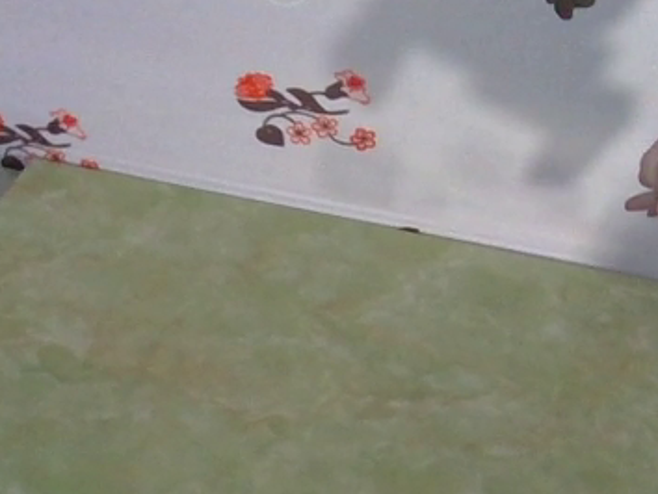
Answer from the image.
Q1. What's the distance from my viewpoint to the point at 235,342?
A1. about 510 millimeters

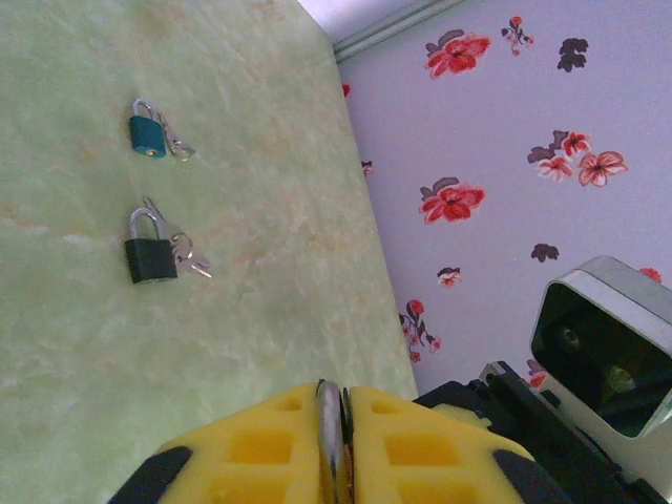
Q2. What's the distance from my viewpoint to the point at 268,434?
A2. about 70 millimeters

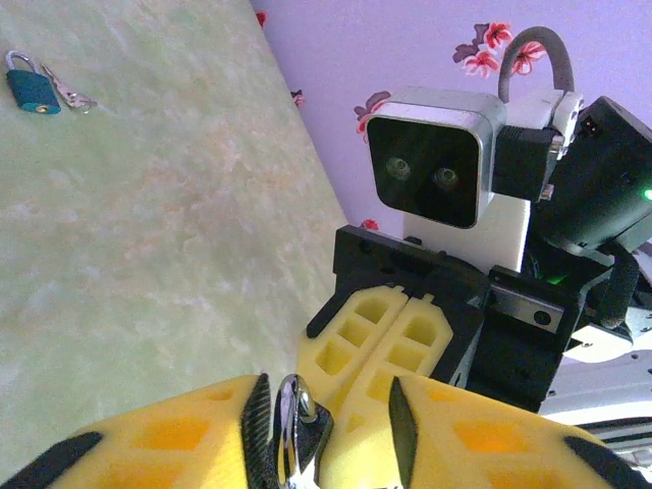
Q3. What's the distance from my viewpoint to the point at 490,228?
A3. about 158 millimeters

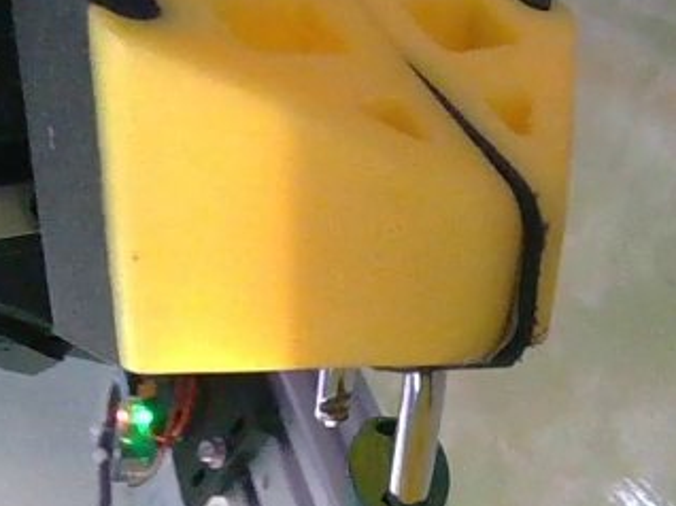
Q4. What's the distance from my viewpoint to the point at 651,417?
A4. about 221 millimeters

